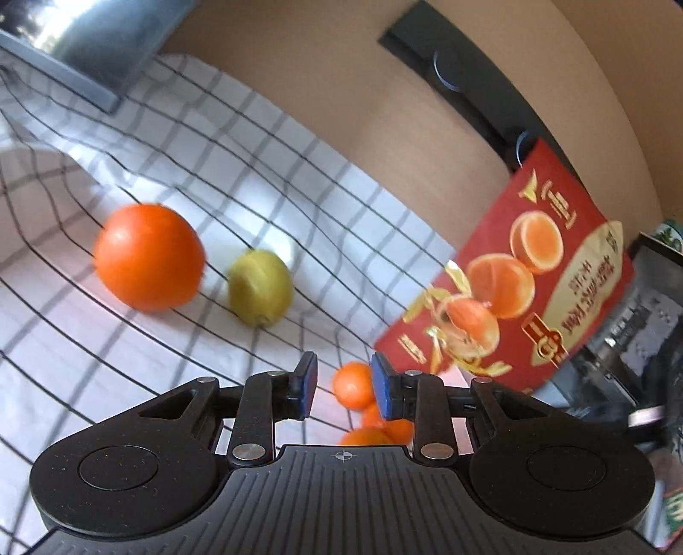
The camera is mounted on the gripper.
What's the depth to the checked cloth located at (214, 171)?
283 millimeters.
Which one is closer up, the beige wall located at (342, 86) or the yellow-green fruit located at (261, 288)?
The yellow-green fruit.
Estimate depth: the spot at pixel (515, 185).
325 millimeters.
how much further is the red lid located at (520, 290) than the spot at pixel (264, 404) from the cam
257 millimeters.
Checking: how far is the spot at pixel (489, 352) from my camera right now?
353 millimeters.
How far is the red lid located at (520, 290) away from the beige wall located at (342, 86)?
316 millimeters.
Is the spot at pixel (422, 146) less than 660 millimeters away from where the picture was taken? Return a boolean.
True
